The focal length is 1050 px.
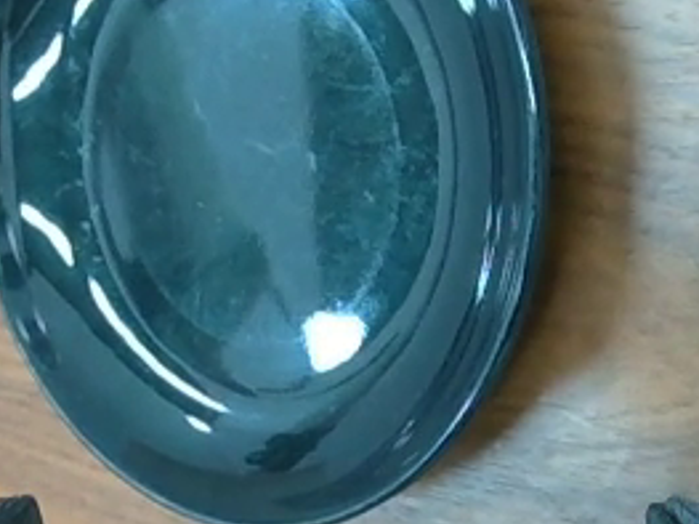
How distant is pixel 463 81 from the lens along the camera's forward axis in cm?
18.4

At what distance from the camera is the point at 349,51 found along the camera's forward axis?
0.665ft

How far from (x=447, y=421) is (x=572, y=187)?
4.6 cm

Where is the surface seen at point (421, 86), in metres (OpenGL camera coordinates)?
(0.013, 0.031, -0.193)

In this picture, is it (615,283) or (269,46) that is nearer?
(615,283)

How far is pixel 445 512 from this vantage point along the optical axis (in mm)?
207

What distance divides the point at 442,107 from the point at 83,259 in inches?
3.97

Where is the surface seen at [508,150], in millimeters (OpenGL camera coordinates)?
(26, 18, -171)

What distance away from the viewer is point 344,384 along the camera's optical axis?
0.21 meters

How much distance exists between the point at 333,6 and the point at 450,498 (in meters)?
0.10

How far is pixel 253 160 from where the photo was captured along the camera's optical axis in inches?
8.64

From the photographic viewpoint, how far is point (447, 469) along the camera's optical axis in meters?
0.20

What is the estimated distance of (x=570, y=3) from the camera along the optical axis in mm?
180

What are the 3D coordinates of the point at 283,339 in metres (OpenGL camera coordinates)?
(-0.014, -0.016, -0.220)

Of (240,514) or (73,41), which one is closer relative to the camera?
(240,514)

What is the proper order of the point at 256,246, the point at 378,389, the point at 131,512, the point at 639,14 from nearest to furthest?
1. the point at 639,14
2. the point at 378,389
3. the point at 256,246
4. the point at 131,512

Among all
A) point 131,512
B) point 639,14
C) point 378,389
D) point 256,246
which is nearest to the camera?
point 639,14

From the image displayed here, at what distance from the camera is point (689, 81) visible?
170 millimetres

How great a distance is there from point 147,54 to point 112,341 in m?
0.07

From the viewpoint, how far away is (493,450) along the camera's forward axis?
198mm

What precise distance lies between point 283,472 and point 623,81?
9.9 cm
